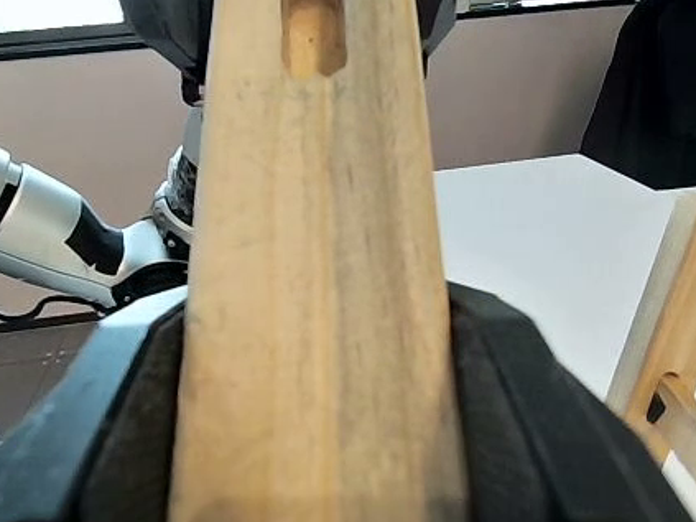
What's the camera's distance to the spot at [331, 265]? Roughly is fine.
Roughly 8 cm
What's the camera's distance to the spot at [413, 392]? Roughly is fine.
Roughly 8 cm
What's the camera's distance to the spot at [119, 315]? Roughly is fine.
Roughly 8 cm
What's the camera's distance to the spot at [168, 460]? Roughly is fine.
Roughly 7 cm
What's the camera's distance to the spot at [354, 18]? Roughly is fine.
Roughly 10 cm
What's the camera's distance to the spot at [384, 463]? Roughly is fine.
Roughly 7 cm
